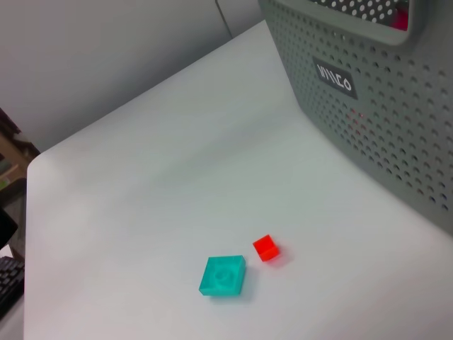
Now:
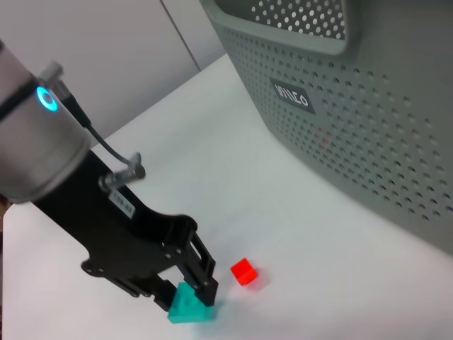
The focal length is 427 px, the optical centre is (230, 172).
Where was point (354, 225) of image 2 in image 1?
[381, 213]
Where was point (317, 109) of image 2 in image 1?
[360, 95]
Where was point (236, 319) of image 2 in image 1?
[255, 292]
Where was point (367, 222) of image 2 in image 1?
[394, 212]
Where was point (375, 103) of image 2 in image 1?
[426, 98]
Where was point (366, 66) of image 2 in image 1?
[423, 60]
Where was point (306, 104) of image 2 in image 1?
[349, 88]
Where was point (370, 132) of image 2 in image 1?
[415, 125]
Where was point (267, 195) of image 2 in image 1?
[294, 174]
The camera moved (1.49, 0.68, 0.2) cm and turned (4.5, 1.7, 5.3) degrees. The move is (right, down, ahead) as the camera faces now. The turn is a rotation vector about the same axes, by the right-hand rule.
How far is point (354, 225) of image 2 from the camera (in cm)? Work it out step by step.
Match in image 1: (381, 213)
Lens distortion: small
Corrected for the turn = (381, 213) rotated by (-4.5, -1.7, -5.3) degrees = (373, 233)
Disparity in x = 373 - 354 = 19 px
Pixels from centre = 373 - 230 = 143 px
Depth = (focal length * move right - pixels from centre * move ahead) / disparity = (427 * 1.49 - 143 * 0.2) / 19 = (636.23 - 28.6) / 19 = 607.63 / 19 = 32.0 cm
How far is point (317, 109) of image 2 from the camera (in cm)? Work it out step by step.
Match in image 1: (360, 95)
Lens distortion: small
Corrected for the turn = (360, 95) rotated by (-4.5, -1.7, -5.3) degrees = (339, 119)
Disparity in x = 339 - 317 = 22 px
Pixels from centre = 339 - 230 = 109 px
Depth = (focal length * move right - pixels from centre * move ahead) / disparity = (427 * 1.49 - 109 * 0.2) / 22 = (636.23 - 21.8) / 22 = 614.43 / 22 = 27.9 cm
